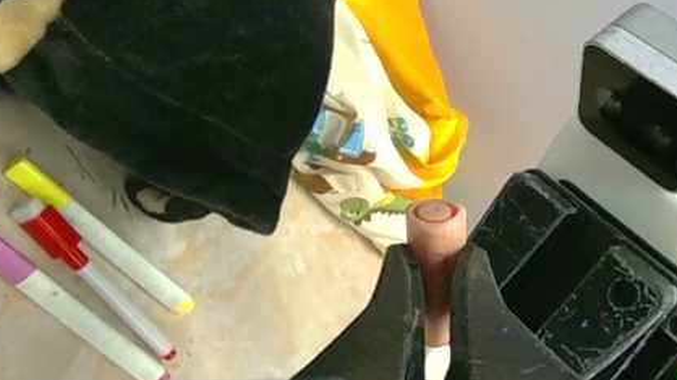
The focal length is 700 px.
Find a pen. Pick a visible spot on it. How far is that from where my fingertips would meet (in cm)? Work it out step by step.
Where the fingertips would meet: at (440, 264), depth ≈ 14.9 cm
Pen: at (36, 214), depth ≈ 32.3 cm
Forward = object depth − fingertip depth = 32.3 − 14.9 = 17.4 cm
Right of the fingertips ≈ -18.8 cm
Down from the fingertips ≈ 0.0 cm
Total distance = √(forward² + right² + down²) = √(17.4² + (-18.8)² + 0.0²) = 25.6 cm
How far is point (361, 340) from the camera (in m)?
0.093
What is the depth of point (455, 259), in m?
0.136
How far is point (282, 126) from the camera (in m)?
0.354
